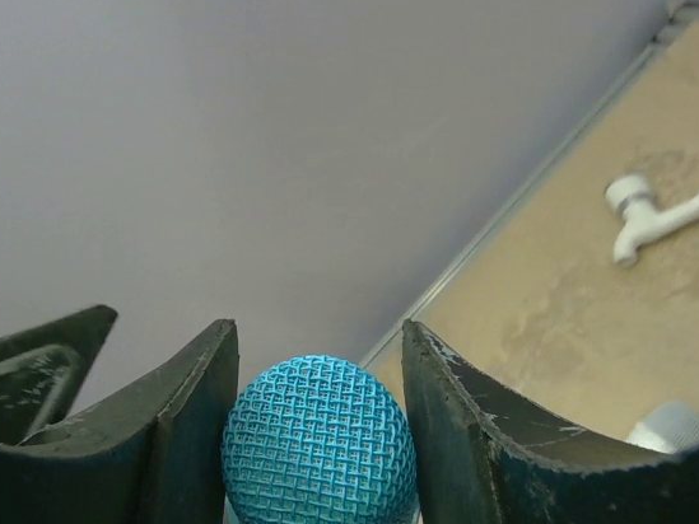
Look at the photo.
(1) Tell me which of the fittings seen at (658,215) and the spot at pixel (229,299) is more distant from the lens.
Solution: The spot at pixel (229,299)
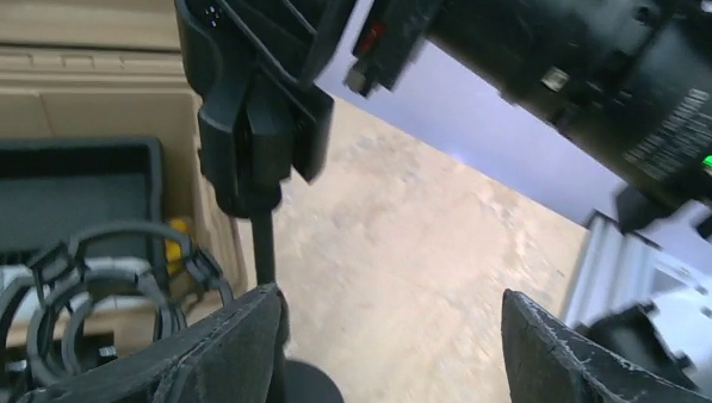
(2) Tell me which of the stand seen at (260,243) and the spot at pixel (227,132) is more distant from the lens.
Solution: The stand seen at (260,243)
